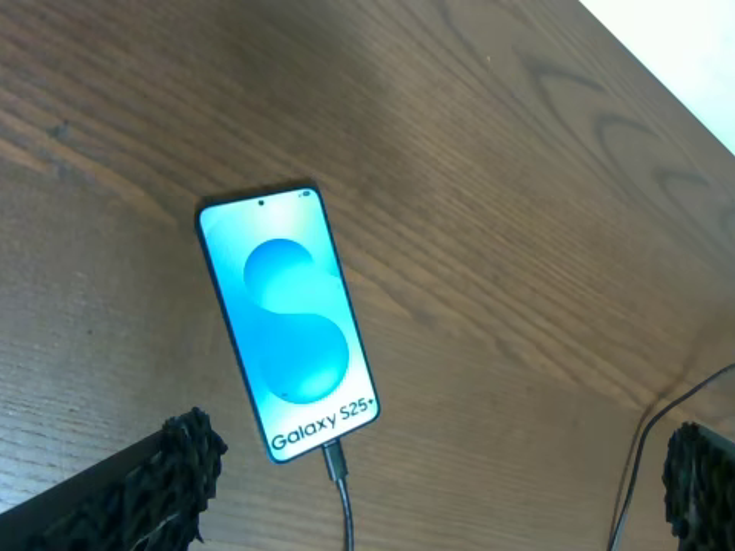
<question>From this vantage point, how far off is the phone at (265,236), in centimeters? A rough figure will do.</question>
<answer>It's about 30 cm away.</answer>
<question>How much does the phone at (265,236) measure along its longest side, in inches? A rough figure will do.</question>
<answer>close to 6 in</answer>
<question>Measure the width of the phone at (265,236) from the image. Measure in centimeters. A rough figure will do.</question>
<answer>Approximately 7 cm.</answer>
